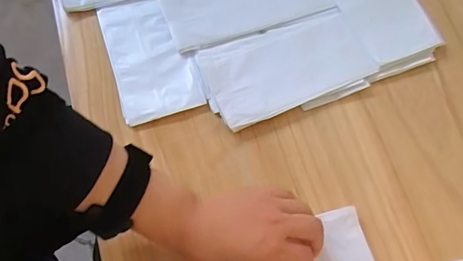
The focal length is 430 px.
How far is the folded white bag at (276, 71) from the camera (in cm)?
45.8
